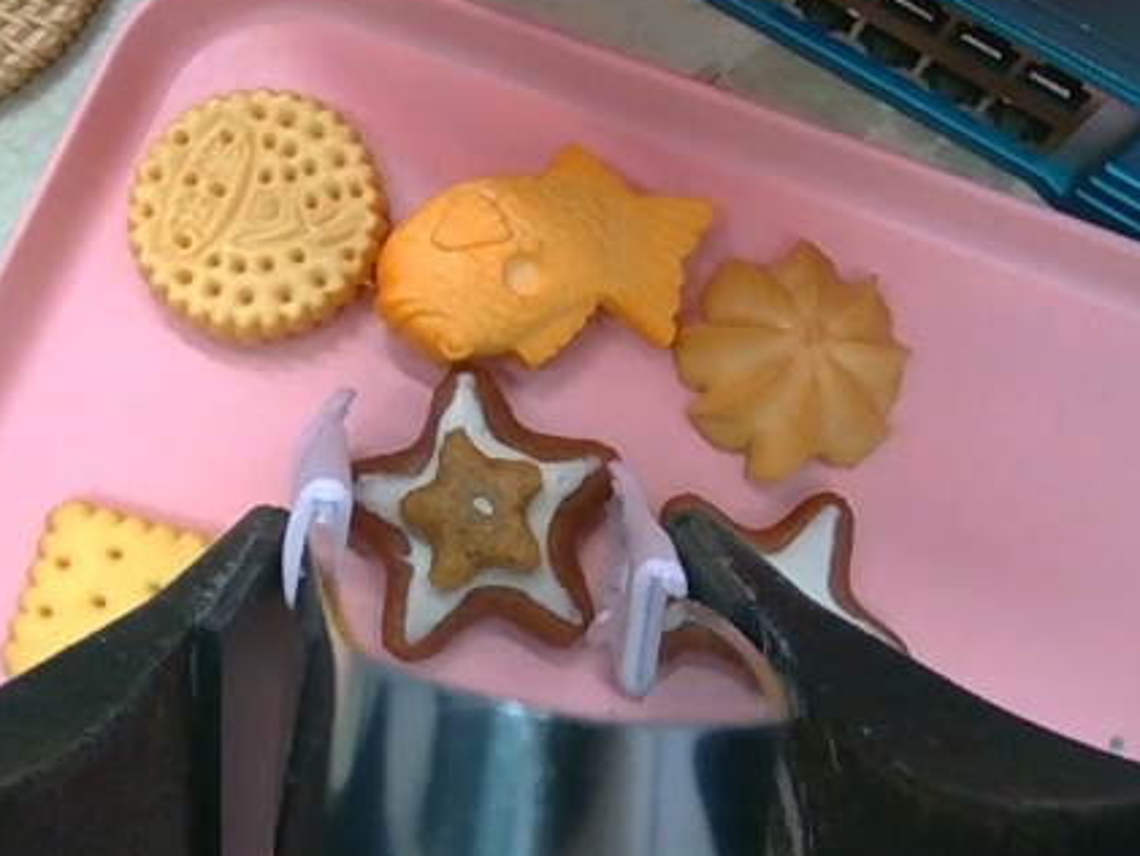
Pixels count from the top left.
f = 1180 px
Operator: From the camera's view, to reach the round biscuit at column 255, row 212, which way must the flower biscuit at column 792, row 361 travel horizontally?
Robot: Left
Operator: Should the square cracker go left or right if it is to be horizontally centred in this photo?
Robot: Right
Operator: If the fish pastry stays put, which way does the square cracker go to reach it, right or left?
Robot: Right
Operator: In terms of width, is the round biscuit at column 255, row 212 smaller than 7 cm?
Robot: Yes
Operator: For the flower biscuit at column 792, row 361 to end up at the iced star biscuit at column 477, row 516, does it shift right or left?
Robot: Left
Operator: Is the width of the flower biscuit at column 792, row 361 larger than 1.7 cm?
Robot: Yes
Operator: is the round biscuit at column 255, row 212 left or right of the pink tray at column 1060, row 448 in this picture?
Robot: Left
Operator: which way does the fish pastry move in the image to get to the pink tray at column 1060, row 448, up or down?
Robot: Down
